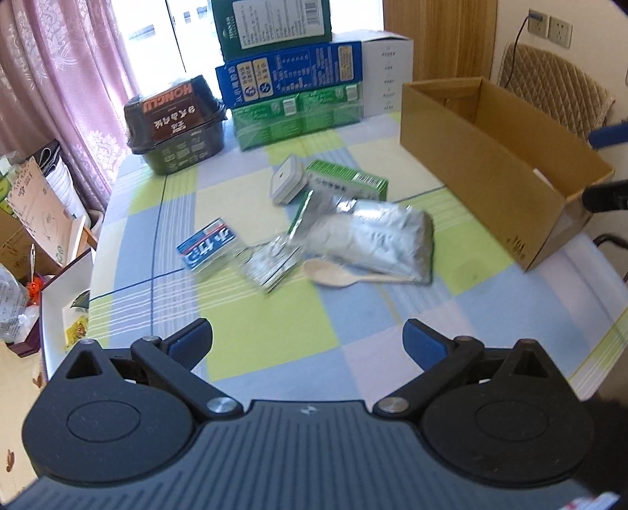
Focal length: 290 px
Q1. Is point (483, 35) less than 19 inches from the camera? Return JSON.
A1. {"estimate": false}

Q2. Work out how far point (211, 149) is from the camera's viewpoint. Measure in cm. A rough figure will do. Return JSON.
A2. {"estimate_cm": 57}

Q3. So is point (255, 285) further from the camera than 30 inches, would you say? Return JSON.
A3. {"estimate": false}

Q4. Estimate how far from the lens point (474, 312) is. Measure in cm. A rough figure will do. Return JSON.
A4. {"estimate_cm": 31}

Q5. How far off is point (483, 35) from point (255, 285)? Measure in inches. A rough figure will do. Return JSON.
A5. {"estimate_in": 44}

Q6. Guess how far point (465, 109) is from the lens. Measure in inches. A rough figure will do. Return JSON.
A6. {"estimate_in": 20}

